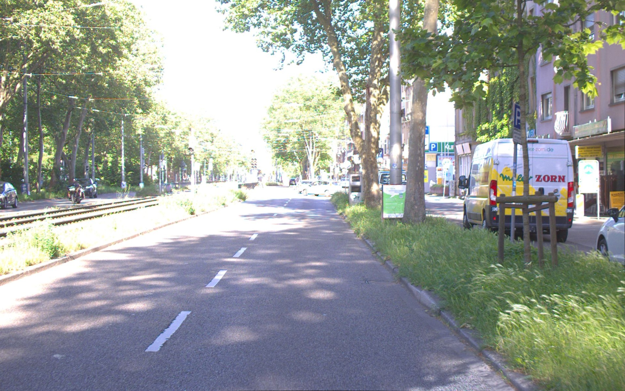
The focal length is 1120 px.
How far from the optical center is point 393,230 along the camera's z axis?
85.6 feet

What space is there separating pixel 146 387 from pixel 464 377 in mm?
2394

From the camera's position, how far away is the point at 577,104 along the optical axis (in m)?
52.4

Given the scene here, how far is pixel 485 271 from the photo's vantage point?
13207 mm

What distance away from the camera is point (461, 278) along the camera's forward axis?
1231 centimetres

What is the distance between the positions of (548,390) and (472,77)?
22.1 ft

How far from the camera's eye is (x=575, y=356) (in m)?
8.02

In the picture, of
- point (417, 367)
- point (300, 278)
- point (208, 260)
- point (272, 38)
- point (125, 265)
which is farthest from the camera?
point (272, 38)

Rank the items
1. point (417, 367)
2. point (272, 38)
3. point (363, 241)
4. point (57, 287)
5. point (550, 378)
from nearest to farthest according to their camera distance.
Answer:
point (550, 378)
point (417, 367)
point (57, 287)
point (363, 241)
point (272, 38)

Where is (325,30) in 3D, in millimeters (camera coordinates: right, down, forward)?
(655, -7095, 49503)

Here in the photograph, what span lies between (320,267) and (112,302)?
20.3 feet

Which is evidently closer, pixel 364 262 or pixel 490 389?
pixel 490 389

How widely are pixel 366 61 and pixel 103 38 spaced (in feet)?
97.0

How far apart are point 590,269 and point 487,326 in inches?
134

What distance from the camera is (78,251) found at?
20.5m

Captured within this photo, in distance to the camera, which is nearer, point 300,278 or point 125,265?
point 300,278

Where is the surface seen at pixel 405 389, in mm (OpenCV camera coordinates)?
(685, 1416, 8054)

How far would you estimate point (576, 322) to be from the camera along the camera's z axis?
327 inches

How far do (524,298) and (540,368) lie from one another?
2.40 m

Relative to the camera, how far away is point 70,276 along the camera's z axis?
16754 millimetres

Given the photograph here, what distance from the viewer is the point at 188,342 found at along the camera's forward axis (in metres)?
10.2

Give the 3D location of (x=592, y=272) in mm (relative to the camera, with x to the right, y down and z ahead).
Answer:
(3346, 954, 13240)

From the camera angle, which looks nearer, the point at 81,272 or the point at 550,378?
the point at 550,378
